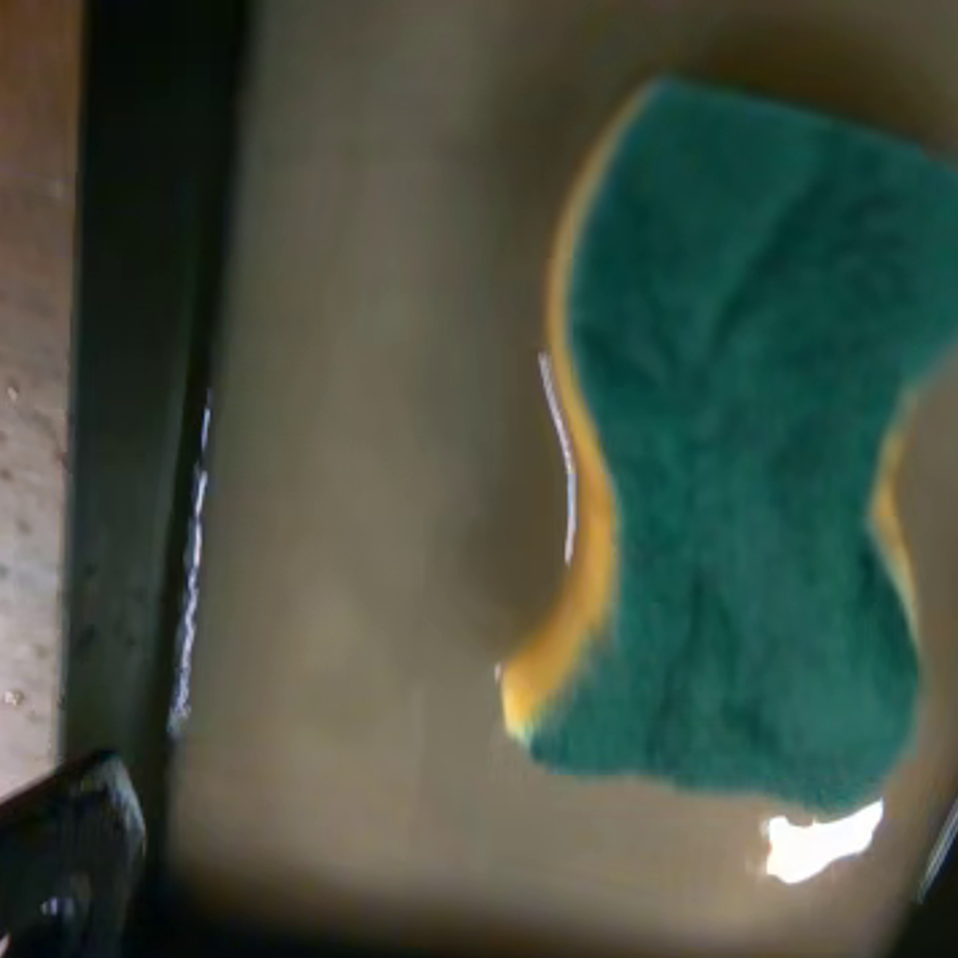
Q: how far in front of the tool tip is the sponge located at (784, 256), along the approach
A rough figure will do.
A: 2 inches
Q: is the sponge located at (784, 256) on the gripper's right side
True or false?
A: True
